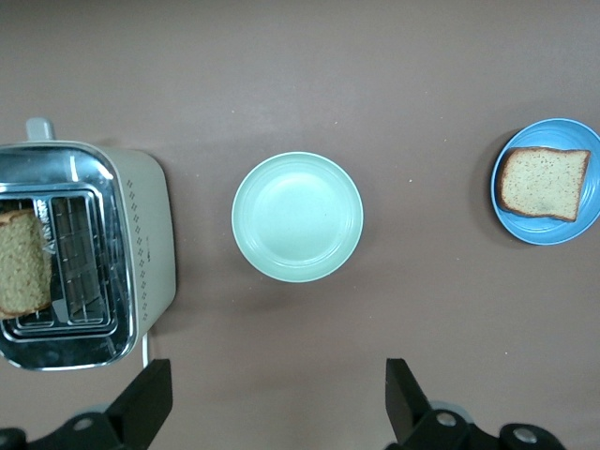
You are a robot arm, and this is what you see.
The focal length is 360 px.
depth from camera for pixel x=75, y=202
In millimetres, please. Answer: 389 millimetres
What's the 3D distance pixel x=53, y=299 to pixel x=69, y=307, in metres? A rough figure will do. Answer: 0.02 metres
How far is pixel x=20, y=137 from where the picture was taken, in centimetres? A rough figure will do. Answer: 53 centimetres
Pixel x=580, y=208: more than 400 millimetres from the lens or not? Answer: Yes
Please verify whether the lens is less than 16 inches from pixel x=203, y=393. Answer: No
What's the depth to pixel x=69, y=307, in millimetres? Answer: 396 millimetres
